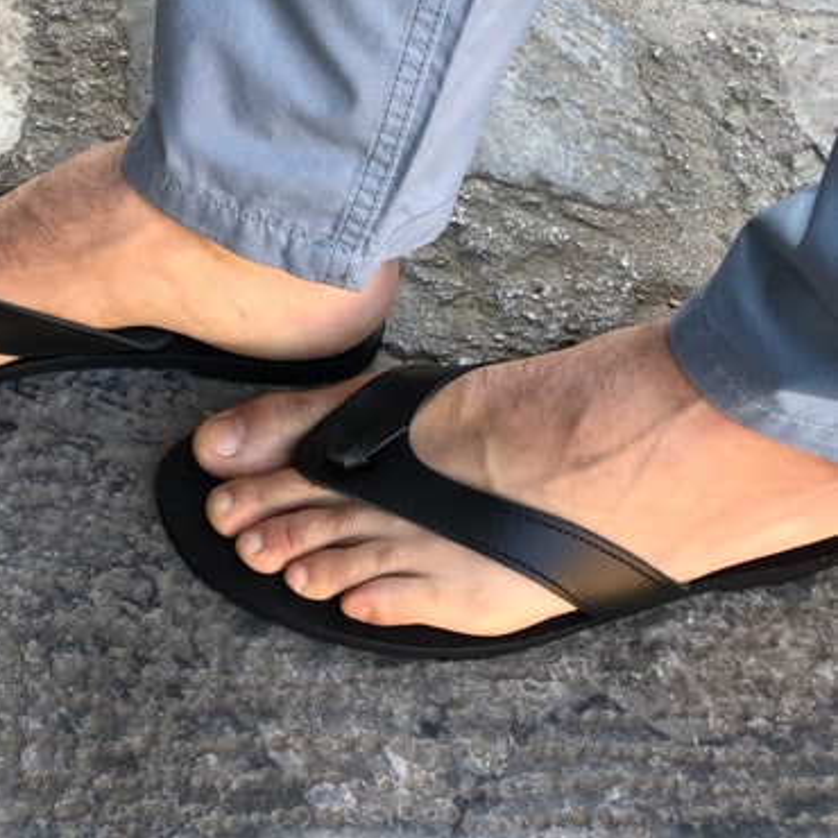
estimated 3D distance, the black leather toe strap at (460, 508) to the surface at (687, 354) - 10.5 centimetres.
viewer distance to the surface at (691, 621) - 88.0 centimetres.
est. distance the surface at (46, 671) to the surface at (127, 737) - 3.9 centimetres.
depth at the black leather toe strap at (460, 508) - 85.3 centimetres.
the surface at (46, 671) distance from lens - 83.5 centimetres.
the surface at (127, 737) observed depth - 82.4 centimetres.
